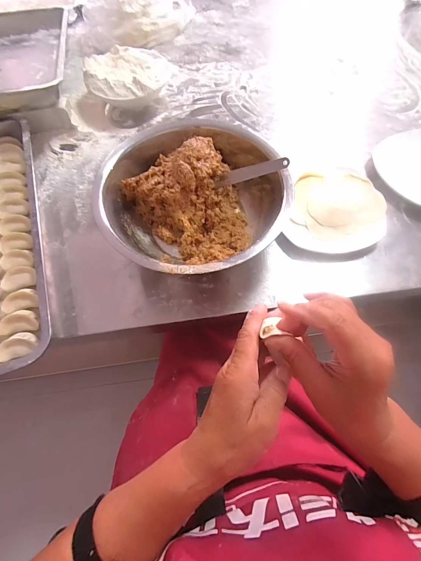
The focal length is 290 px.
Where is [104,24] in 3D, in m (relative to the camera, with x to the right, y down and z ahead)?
(-0.254, -0.615, 0.701)

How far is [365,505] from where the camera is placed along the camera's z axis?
259mm

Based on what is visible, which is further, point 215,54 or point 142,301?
point 215,54

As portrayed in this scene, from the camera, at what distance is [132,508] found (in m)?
0.230

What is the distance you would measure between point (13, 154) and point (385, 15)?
1006 millimetres

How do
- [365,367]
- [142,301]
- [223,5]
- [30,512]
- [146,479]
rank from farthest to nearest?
[30,512] > [223,5] > [142,301] > [146,479] > [365,367]

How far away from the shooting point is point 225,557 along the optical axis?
0.668 ft

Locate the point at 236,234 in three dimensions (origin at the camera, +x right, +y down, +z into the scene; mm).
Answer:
(41, -73, 465)

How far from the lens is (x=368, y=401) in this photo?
0.703 feet

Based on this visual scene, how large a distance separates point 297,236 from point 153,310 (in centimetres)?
25.4

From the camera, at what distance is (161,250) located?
1.555 feet

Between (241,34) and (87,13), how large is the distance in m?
0.379

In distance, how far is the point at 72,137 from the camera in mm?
593

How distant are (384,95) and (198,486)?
0.807m

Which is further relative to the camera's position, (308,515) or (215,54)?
(215,54)

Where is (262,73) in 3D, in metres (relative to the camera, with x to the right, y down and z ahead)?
(0.119, -0.475, 0.671)

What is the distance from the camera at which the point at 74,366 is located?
1.089 metres

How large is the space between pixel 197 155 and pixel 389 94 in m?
0.518

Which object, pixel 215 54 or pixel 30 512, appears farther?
pixel 30 512

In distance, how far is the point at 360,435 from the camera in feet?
0.751

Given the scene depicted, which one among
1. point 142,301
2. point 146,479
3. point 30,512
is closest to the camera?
point 146,479

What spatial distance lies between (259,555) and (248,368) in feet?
0.412

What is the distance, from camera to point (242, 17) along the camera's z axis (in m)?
0.788
